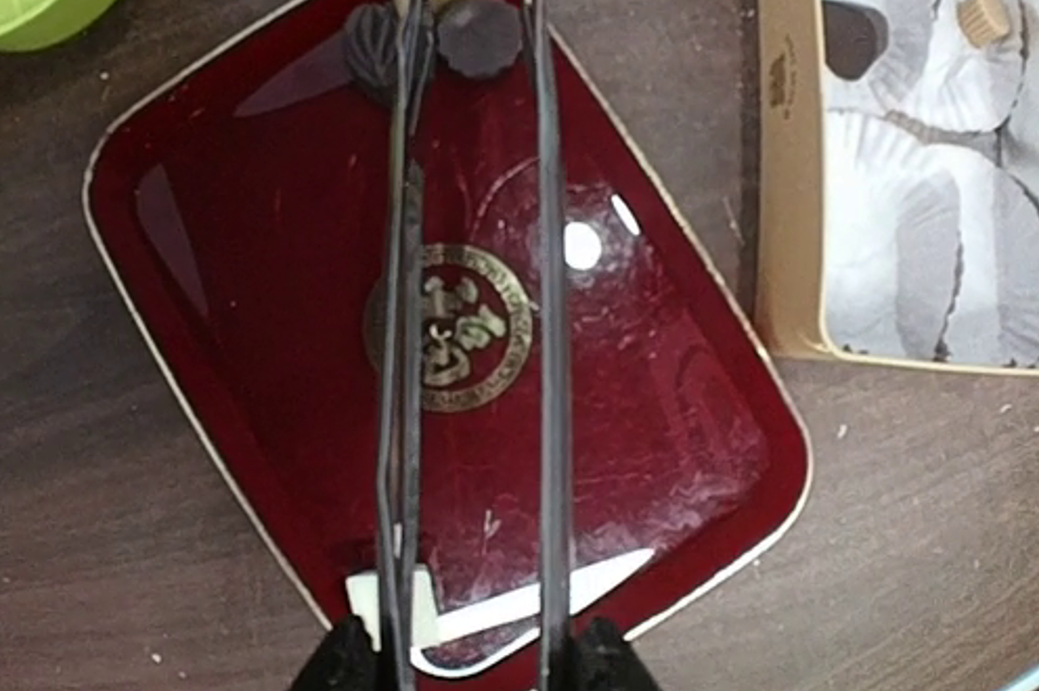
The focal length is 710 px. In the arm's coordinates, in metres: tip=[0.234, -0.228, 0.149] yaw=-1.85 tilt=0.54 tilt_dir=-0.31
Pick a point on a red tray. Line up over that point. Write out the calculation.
Red tray: pixel (235, 229)
Going straight down, the gripper lands at: (467, 490)
Error right in the image ≈ -0.080 m
Error up in the image ≈ 0.087 m
Image right, in the arm's axes = (cos(yaw), sin(yaw)) = (cos(-1.85), sin(-1.85)) = (-0.276, -0.961)
Image up, in the arm's axes = (-sin(yaw), cos(yaw)) = (0.961, -0.276)
Move = error right × image right + error up × image up = -0.080 × (-0.276, -0.961) + 0.087 × (0.961, -0.276) = (0.106, 0.053) m
Target = tip + move = (0.234, -0.228) + (0.106, 0.053) = (0.340, -0.175) m
Distance to move = √(0.106² + 0.053²) = 0.119 m
Already lined up (within 0.02 m)? 0.119 ≥ 0.02, so no
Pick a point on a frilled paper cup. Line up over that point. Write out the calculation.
Frilled paper cup: pixel (893, 204)
Going straight down, the gripper lands at: (467, 490)
Error right in the image ≈ 0.159 m
Error up in the image ≈ 0.099 m
Image right, in the arm's axes = (cos(yaw), sin(yaw)) = (cos(-1.85), sin(-1.85)) = (-0.276, -0.961)
Image up, in the arm's axes = (-sin(yaw), cos(yaw)) = (0.961, -0.276)
Move = error right × image right + error up × image up = 0.159 × (-0.276, -0.961) + 0.099 × (0.961, -0.276) = (0.051, -0.180) m
Target = tip + move = (0.234, -0.228) + (0.051, -0.180) = (0.285, -0.408) m
Distance to move = √(0.051² + (-0.180)²) = 0.187 m
Already lined up (within 0.02 m)? 0.187 ≥ 0.02, so no
